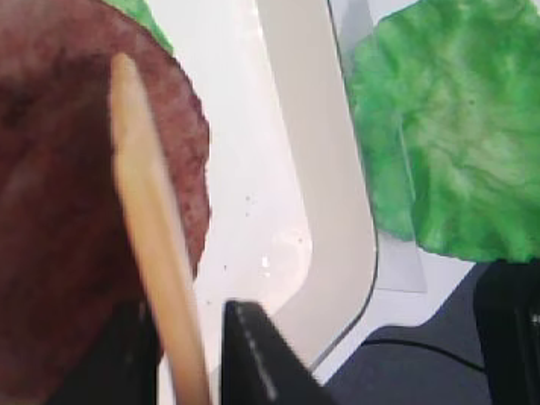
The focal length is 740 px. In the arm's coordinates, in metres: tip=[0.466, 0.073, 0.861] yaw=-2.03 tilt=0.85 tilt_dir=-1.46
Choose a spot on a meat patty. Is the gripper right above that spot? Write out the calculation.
Meat patty: pixel (26, 240)
Going straight down, the gripper lands at: (52, 306)
Gap right in the picture: about -0.007 m
Gap up in the picture: about 0.013 m
Picture right, in the arm's axes = (cos(yaw), sin(yaw)) = (cos(-2.03), sin(-2.03)) = (-0.443, -0.896)
Picture up, in the arm's axes = (-sin(yaw), cos(yaw)) = (0.896, -0.443)
Move = gap right * picture right + gap up * picture up = -0.007 * (-0.443, -0.896) + 0.013 * (0.896, -0.443) = (0.015, 0.001) m
Target = tip + move = (0.466, 0.073) + (0.015, 0.001) = (0.481, 0.074) m
Distance to move = sqrt(0.015^2 + 0.001^2) = 0.015 m
Lined up (within 0.02 m)? 0.015 < 0.02, so yes
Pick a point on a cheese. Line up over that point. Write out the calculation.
Cheese: pixel (156, 269)
Going straight down, the gripper lands at: (52, 306)
Gap right in the picture: about -0.015 m, ignoring height (the point only appears right of the landing spot because of the viewpoint)
Gap up in the picture: about 0.012 m
Picture right, in the arm's axes = (cos(yaw), sin(yaw)) = (cos(-2.03), sin(-2.03)) = (-0.443, -0.896)
Picture up, in the arm's axes = (-sin(yaw), cos(yaw)) = (0.896, -0.443)
Move = gap right * picture right + gap up * picture up = -0.015 * (-0.443, -0.896) + 0.012 * (0.896, -0.443) = (0.017, 0.008) m
Target = tip + move = (0.466, 0.073) + (0.017, 0.008) = (0.483, 0.081) m
Distance to move = sqrt(0.017^2 + 0.008^2) = 0.019 m
Lined up before the move (within 0.02 m)? 0.019 < 0.02, so yes
